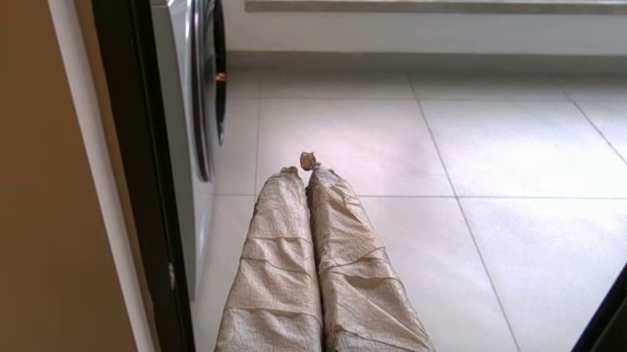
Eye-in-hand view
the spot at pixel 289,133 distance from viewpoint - 1.76 m
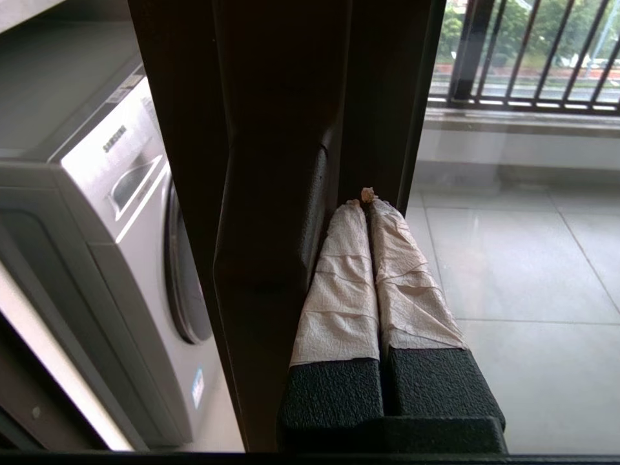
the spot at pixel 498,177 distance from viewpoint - 1.74 m
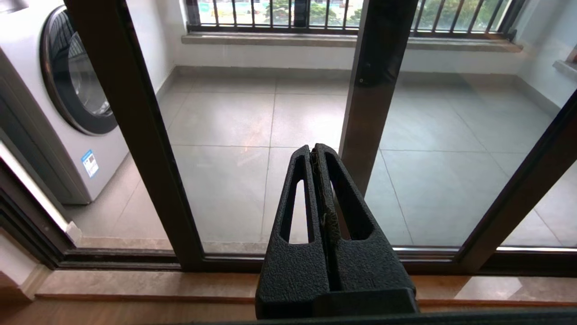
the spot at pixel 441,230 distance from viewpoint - 0.87 m
